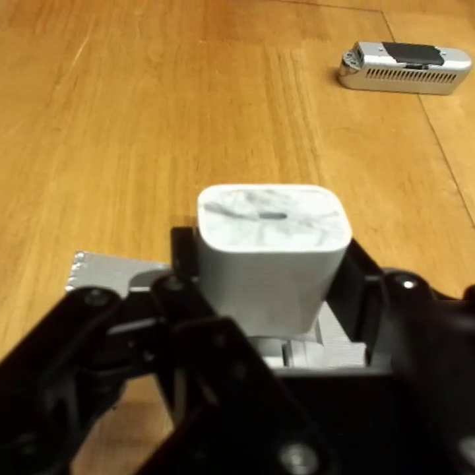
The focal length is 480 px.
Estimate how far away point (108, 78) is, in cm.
31.6
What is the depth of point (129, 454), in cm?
17.8
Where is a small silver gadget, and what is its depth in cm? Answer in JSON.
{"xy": [382, 66], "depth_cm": 32.3}
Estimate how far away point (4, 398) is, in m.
0.084
